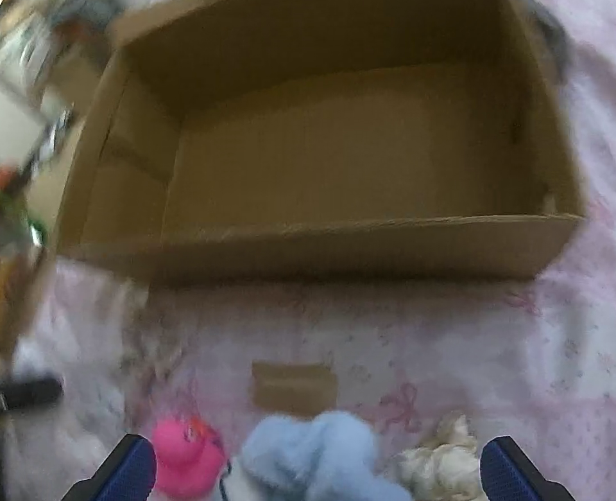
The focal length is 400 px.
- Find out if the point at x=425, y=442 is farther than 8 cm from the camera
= Yes
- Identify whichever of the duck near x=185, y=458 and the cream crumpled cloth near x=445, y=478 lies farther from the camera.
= duck
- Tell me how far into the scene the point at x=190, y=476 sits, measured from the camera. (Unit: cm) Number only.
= 17.7
